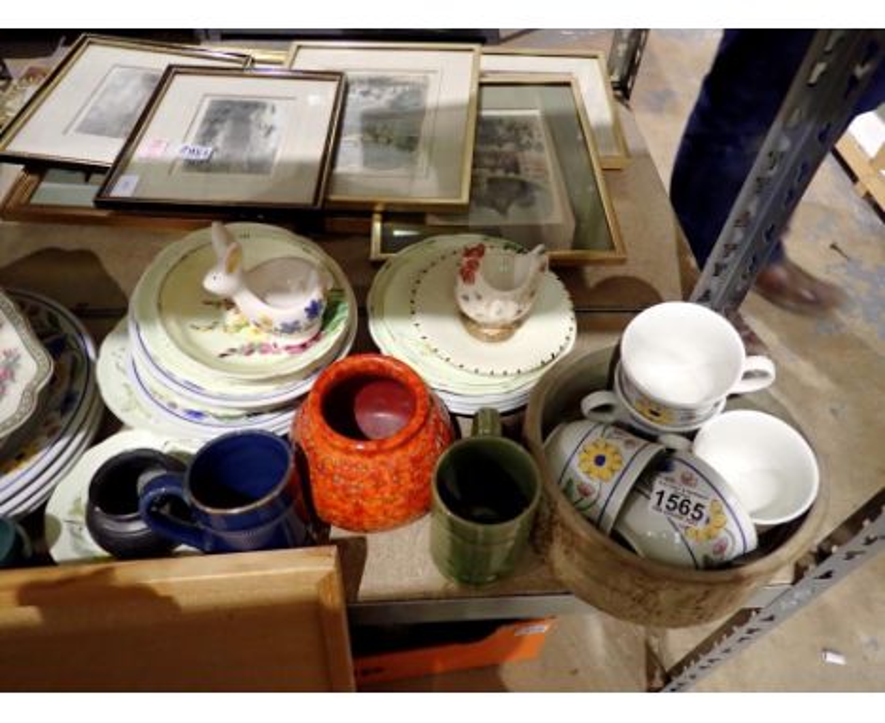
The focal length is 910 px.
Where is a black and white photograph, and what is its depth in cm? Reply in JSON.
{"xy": [229, 141], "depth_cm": 102.2}
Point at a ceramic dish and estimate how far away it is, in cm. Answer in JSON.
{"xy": [214, 320], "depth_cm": 85.1}
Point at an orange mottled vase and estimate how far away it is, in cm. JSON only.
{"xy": [371, 441], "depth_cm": 71.3}
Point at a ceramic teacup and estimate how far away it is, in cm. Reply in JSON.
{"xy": [483, 504], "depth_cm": 76.7}
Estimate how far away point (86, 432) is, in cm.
81.6
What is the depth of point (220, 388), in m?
0.796
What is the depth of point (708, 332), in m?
0.798
